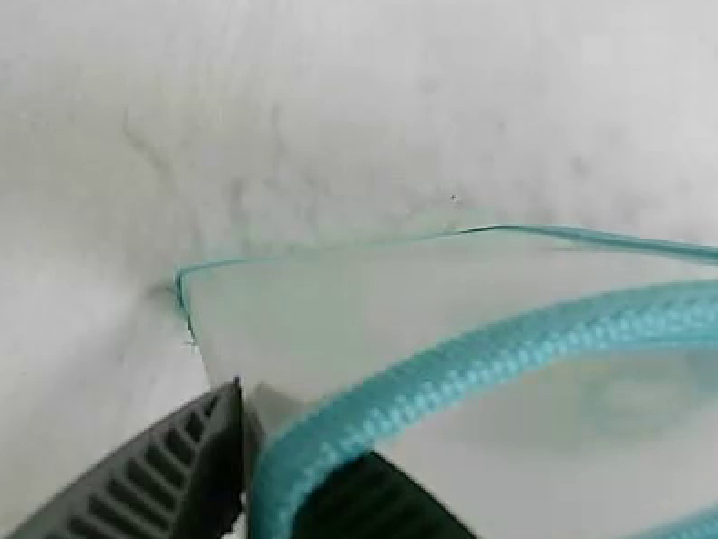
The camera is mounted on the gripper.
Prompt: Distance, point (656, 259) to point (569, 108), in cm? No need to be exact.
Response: About 6 centimetres.

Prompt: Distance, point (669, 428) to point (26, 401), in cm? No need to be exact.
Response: About 21 centimetres.

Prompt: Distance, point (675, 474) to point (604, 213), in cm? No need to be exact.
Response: About 10 centimetres.

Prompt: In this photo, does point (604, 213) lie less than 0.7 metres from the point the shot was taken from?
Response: Yes

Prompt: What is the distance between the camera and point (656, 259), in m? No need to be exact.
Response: Close to 0.31 metres.

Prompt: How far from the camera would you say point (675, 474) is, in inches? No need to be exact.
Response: Close to 11 inches.

